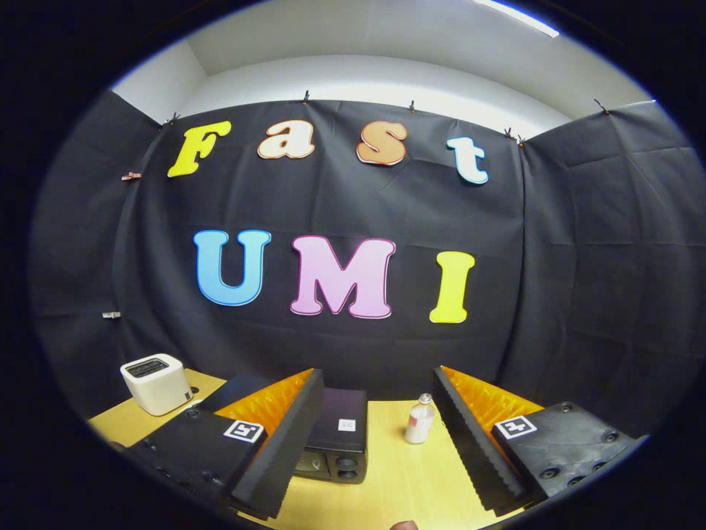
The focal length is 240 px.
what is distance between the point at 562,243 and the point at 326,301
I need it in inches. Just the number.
39.4
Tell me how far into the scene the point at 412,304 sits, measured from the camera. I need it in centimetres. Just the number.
88.4
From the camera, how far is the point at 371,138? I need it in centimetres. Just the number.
89.9
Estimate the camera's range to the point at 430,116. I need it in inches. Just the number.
36.1
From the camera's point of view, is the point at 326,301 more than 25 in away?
yes
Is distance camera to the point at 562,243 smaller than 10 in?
no
